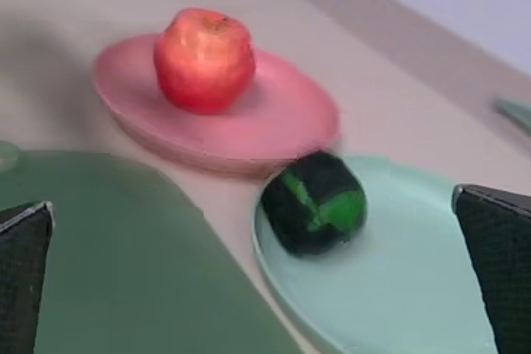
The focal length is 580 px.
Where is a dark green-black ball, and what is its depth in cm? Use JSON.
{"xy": [314, 204], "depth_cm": 32.0}
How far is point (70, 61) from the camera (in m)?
0.47
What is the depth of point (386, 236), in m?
0.37
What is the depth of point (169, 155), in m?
0.39
